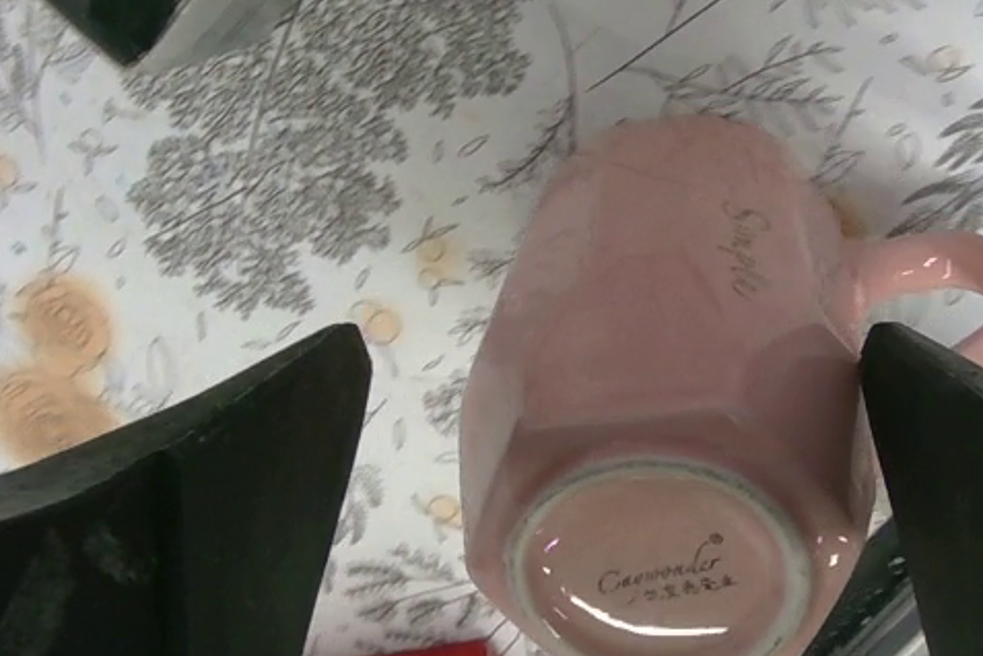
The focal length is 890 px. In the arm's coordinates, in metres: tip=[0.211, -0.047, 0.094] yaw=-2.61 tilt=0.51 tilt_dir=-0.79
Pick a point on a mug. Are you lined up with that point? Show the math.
Mug: pixel (666, 473)
Where the gripper would land: (613, 344)
Gap right in the image ≈ 0.012 m
Gap up in the image ≈ 0.001 m
Image right, in the arm's axes = (cos(yaw), sin(yaw)) = (cos(-2.61), sin(-2.61)) = (-0.862, -0.507)
Image up, in the arm's axes = (-sin(yaw), cos(yaw)) = (0.507, -0.862)
Move = gap right · image right + gap up · image up = 0.012 · (-0.862, -0.507) + 0.001 · (0.507, -0.862) = (-0.010, -0.007) m
Goal = tip + move = (0.211, -0.047) + (-0.010, -0.007) = (0.201, -0.054) m
Distance to move = √((-0.010)² + (-0.007)²) = 0.012 m
Lined up (within 0.02 m)? 0.012 < 0.02, so yes
